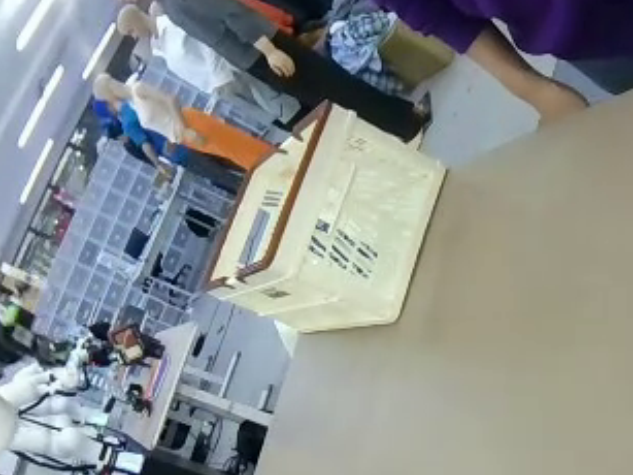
Tell me how far into the scene pixel x=300, y=376 sits, measured from the camera. Round it. 1.3 meters
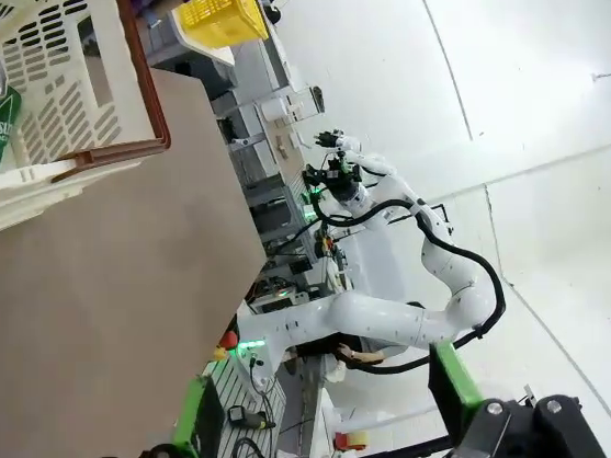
Tell me how far into the scene pixel x=591, y=64 sits, measured from the camera. Round it. 3.5 meters
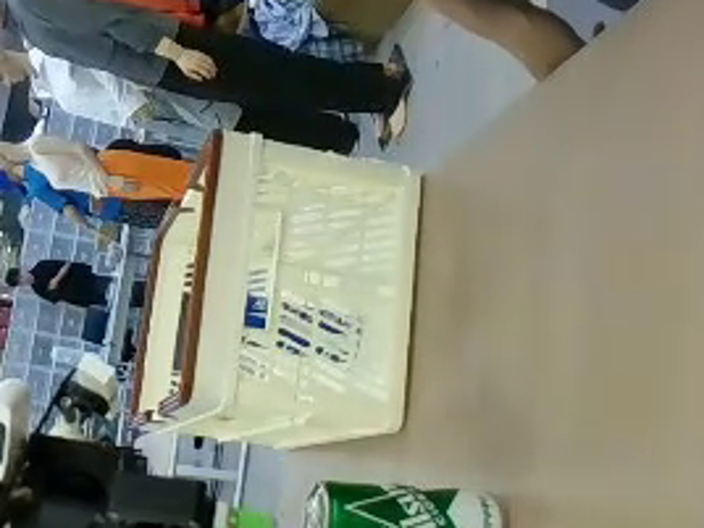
Tell me how far into the scene pixel x=334, y=61 sits, measured from the camera. Round it. 3.3 meters
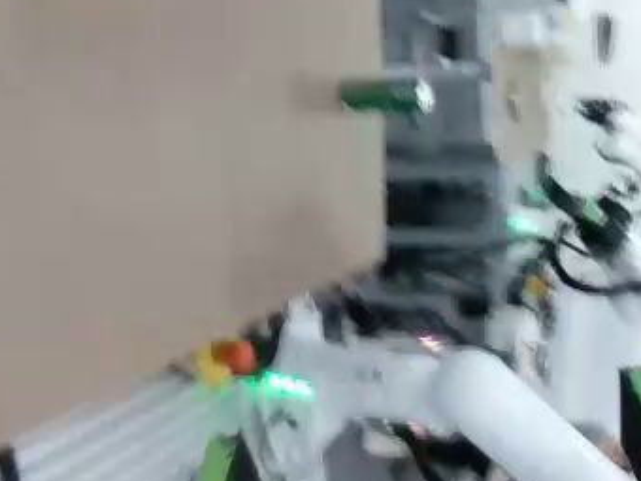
Tell me how far into the scene pixel x=240, y=425 sits, measured from the camera. Round it. 1.0 meters
